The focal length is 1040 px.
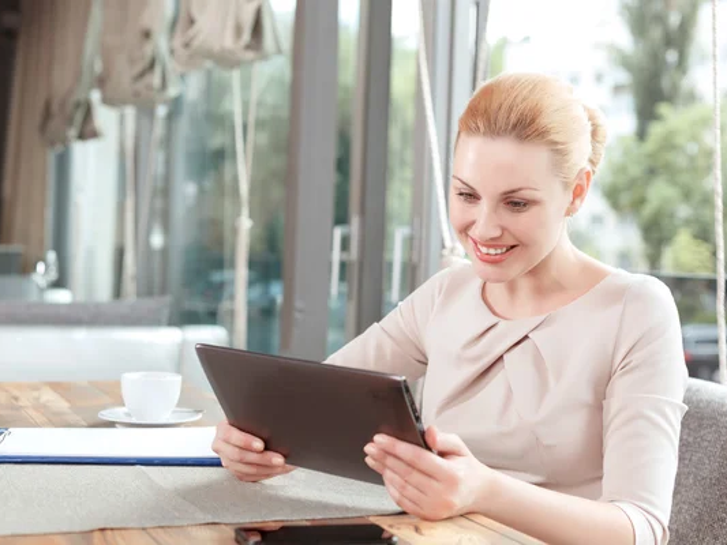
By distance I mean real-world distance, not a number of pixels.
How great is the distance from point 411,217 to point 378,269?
168 millimetres

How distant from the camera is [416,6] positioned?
8.72ft

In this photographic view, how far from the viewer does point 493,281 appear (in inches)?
55.3

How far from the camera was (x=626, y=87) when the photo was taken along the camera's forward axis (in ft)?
15.2

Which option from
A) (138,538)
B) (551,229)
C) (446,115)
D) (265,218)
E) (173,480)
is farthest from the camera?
(265,218)

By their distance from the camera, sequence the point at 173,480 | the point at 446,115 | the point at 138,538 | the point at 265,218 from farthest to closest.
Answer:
the point at 265,218 > the point at 446,115 > the point at 173,480 > the point at 138,538

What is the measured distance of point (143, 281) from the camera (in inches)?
211

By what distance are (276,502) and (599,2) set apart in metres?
3.38

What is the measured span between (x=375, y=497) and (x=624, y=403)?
1.09 ft

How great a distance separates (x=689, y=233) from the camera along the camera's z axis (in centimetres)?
461

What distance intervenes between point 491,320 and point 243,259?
205 centimetres

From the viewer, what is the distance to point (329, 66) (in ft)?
8.55

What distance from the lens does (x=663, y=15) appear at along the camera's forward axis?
15.0 ft

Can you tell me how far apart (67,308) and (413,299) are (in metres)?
1.35

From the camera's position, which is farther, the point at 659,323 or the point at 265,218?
the point at 265,218

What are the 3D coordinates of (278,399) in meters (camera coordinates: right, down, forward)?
(-0.09, 0.14, 1.11)

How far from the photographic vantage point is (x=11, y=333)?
2.56 metres

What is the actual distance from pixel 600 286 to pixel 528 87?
0.28 m

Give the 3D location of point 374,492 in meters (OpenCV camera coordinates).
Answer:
(0.01, 0.25, 1.16)

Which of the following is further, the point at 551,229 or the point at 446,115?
the point at 446,115

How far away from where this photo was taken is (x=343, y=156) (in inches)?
132

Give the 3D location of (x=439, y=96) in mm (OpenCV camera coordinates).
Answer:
(188, -434, 2549)

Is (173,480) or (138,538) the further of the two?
(173,480)
